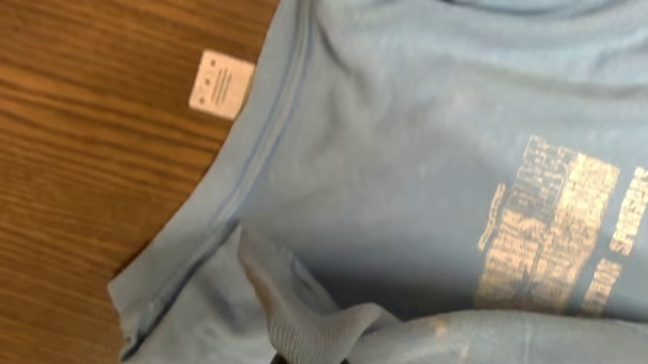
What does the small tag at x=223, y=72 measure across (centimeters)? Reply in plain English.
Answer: Measured across, the small tag at x=223, y=72 comes to 2.4 cm.
